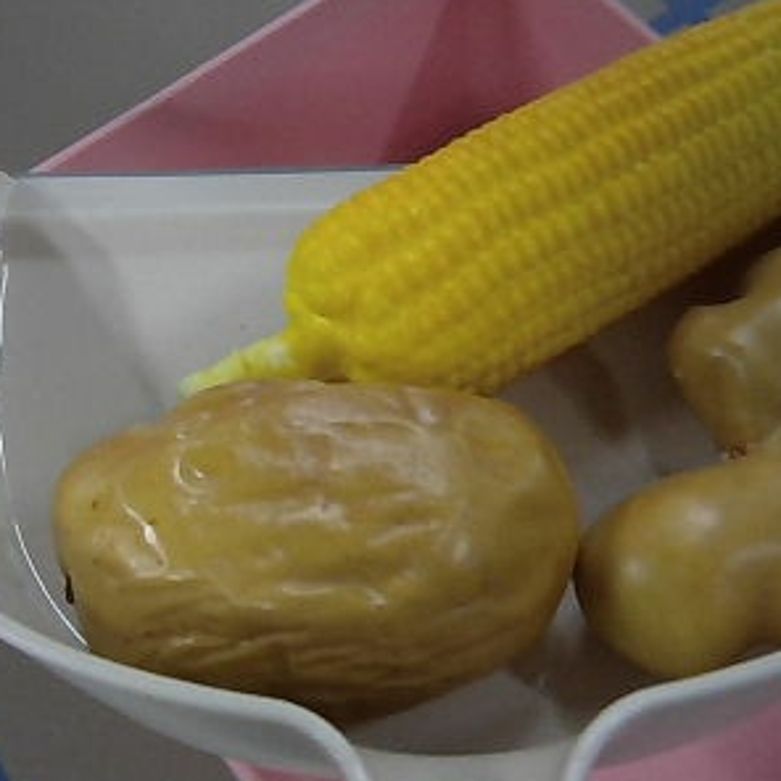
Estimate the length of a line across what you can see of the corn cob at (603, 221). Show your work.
Physical span: about 4.1 cm
Edges: (536, 100), (646, 299)
Apparent span = sqrt((646 - 536)^2 + (299 - 100)^2) = 227 px
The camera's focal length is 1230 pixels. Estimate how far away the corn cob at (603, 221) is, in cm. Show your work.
Depth = focal length * physical span / apparent span = 1230 * 4.1 / 227 = 22.2 cm
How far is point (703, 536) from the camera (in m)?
0.191
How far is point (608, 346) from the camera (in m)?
0.233
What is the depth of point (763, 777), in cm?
39.5
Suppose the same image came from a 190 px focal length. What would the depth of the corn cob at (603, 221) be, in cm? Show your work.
Depth = focal length * physical span / apparent span = 190 * 4.1 / 227 = 3.4 cm
